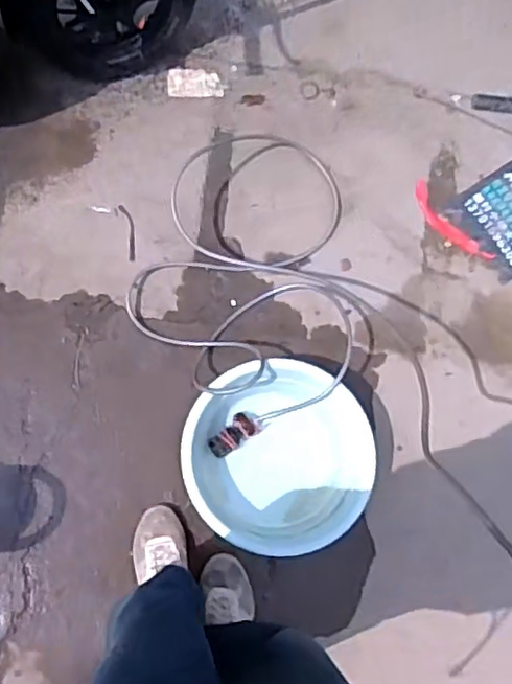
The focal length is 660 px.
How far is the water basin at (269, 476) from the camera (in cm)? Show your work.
Edges: (277, 358), (277, 558)
Real span: about 40.0 cm
Span in the image = 558 - 358 = 200 px
Distance = focal length * real span / span in the image = 660 * 40.0 / 200 = 132.0 cm
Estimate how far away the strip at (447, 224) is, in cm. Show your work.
Edges: (416, 182), (490, 260)
Real span: about 24.1 cm
Span in the image = sqrt((490 - 416)^2 + (260 - 182)^2) = 108 px
Distance = focal length * real span / span in the image = 660 * 24.1 / 108 = 147.3 cm
